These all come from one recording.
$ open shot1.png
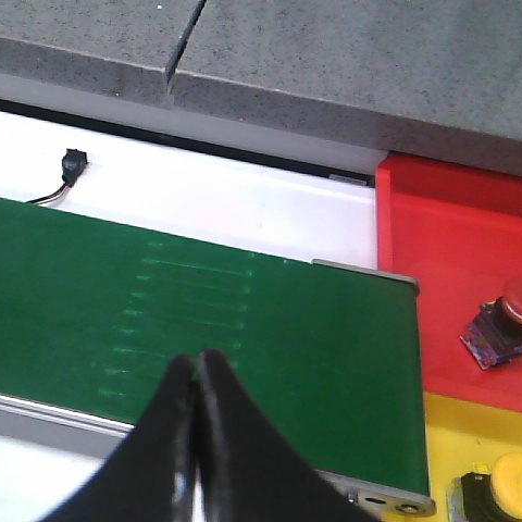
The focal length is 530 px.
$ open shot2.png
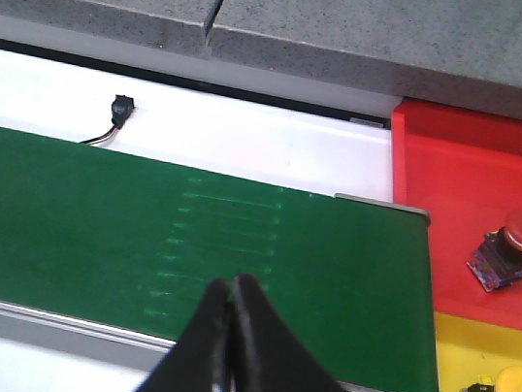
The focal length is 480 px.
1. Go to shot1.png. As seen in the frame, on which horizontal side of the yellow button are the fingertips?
left
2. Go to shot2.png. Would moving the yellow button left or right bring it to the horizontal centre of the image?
left
